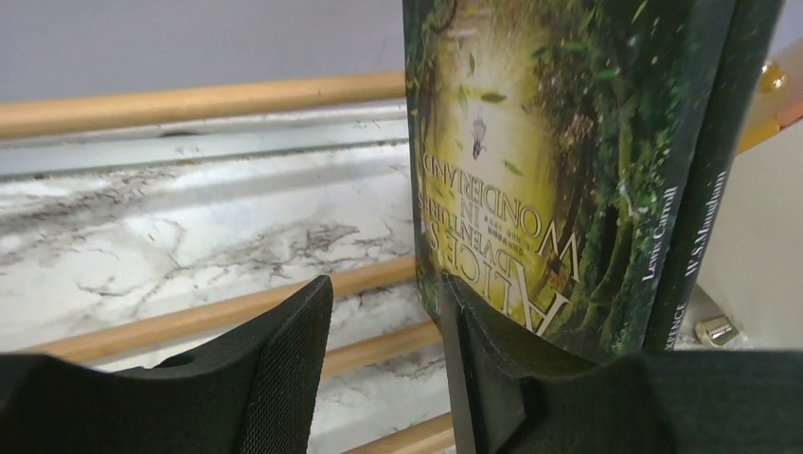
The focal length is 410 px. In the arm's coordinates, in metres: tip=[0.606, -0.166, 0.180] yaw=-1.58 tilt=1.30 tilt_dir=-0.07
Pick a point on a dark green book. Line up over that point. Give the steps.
Dark green book: pixel (723, 139)
Going straight down, the gripper lands at: (338, 345)
Error right in the image ≈ 0.068 m
Error up in the image ≈ 0.018 m
Image right, in the arm's axes = (cos(yaw), sin(yaw)) = (cos(-1.58), sin(-1.58)) = (-0.009, -1.000)
Image up, in the arm's axes = (-sin(yaw), cos(yaw)) = (1.000, -0.009)
Move = error right · image right + error up · image up = 0.068 · (-0.009, -1.000) + 0.018 · (1.000, -0.009) = (0.017, -0.068) m
Target = tip + move = (0.606, -0.166) + (0.017, -0.068) = (0.623, -0.234) m
Length of the move = √(0.017² + (-0.068)²) = 0.070 m
Lined up before moving (within 0.02 m)? 0.070 ≥ 0.02, so no
